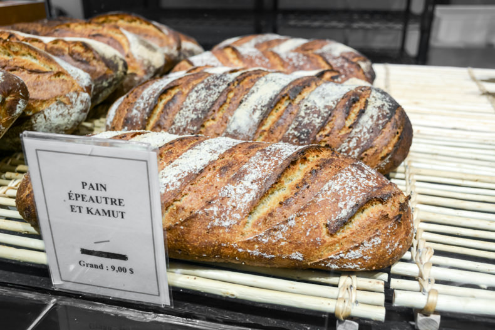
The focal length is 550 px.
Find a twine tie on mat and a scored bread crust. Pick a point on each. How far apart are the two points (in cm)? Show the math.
Twine tie on mat: at (346, 296), depth ≈ 45.6 cm
Scored bread crust: at (269, 203), depth ≈ 49.1 cm
Offset across the image ≈ 9.8 cm
Depth offset = 49.1 - 45.6 = 3.5 cm
Total distance = sqrt(offset across the image^2 + depth offset^2) = sqrt(9.8^2 + 3.5^2) = 10.4 cm
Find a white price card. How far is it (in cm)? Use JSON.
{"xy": [99, 215], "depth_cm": 41.2}
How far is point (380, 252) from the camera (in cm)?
47.6
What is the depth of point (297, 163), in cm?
50.9
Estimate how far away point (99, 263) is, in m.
0.433
